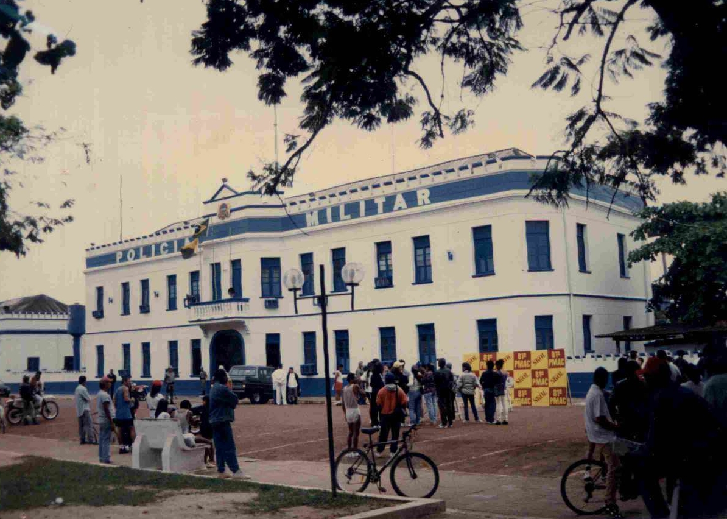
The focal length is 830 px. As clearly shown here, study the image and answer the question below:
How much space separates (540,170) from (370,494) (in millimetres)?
21890

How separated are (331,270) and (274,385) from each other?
6345 millimetres

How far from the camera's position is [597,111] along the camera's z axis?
1282 centimetres

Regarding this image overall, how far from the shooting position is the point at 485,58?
13250 mm

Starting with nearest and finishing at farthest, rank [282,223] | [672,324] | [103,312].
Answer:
[672,324], [282,223], [103,312]

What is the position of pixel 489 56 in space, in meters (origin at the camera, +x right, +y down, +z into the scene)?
(1.99, -3.19, 13.08)

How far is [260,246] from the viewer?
3975cm

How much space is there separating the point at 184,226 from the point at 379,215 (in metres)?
12.8

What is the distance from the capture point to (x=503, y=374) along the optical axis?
68.8 feet

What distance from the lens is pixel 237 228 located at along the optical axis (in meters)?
40.4

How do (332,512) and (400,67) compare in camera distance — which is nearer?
(332,512)

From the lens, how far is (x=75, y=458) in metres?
17.1

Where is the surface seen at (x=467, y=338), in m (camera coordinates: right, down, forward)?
(4.06, 3.11, 32.50)

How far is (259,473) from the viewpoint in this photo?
1423cm

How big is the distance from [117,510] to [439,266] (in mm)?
24327

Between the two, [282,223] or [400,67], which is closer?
[400,67]

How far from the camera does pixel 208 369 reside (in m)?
41.5

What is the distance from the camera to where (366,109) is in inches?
486

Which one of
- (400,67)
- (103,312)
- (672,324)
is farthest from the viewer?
(103,312)

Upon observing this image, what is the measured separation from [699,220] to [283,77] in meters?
21.2

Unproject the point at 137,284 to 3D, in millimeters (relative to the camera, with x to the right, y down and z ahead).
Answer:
(-12673, 1382, 46562)

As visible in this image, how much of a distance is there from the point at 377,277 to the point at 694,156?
2380cm

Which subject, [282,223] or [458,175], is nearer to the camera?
[458,175]
